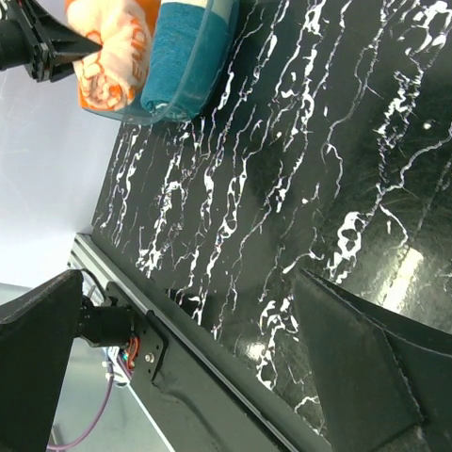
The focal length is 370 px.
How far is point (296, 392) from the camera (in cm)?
36.3
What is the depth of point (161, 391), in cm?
51.8
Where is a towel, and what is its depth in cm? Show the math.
Location: (180, 16)
Endpoints: (153, 49), (222, 64)
Span in pixels = √((222 - 153)² + (64 - 49)²) = 71 px
Physical span ≈ 9.7 cm
Distance from the camera = focal length · physical span / span in pixels = 370 · 9.7 / 71 = 50.5 cm
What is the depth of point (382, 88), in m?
0.339
